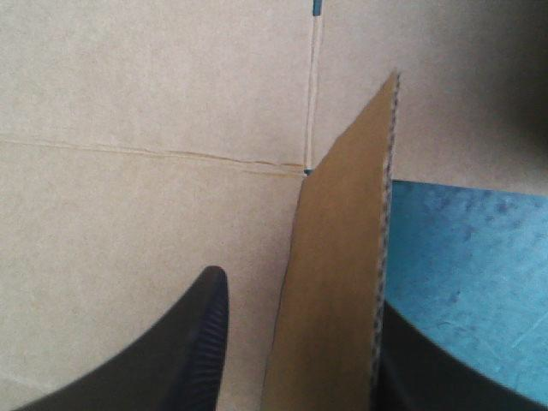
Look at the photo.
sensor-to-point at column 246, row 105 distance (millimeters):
174
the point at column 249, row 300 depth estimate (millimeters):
176
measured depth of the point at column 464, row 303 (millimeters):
163
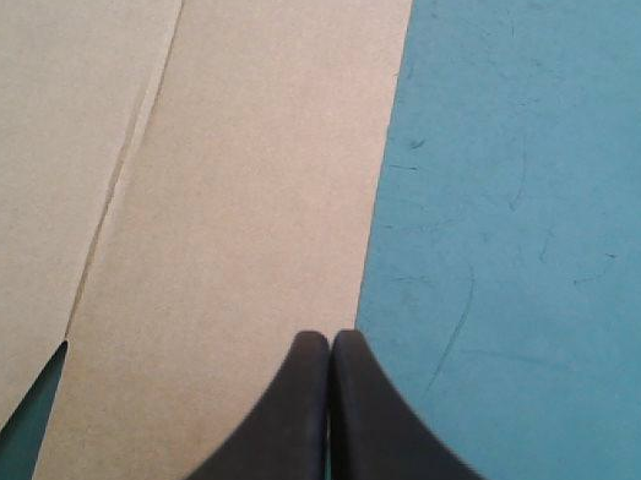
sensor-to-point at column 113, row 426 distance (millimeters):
211
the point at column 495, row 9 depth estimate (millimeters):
266
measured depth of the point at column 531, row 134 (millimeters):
252
